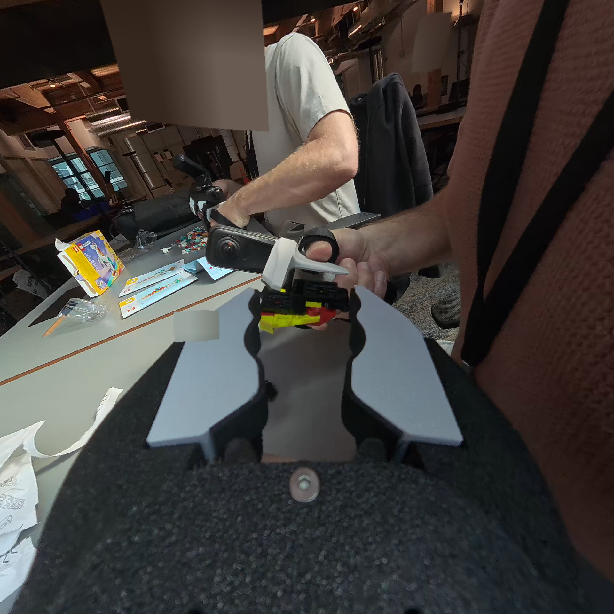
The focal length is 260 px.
The camera depth at the point at x=326, y=349 is 31.0 centimeters.
The camera depth at the grey table at x=83, y=362 is 44.4 centimeters.
The camera depth at the point at x=48, y=271 is 320.1 centimeters.
The camera depth at the point at x=469, y=53 is 390.6 centimeters.
The camera depth at the point at x=496, y=426 is 6.4 centimeters.
The camera depth at the point at x=293, y=78 is 56.3 centimeters.
Comparing the point at x=215, y=242 with the point at x=530, y=442, the object at greater depth is the point at x=215, y=242.
The Euclidean distance from the point at x=469, y=53 to the grey table at x=83, y=362 measures 596.8 centimeters.
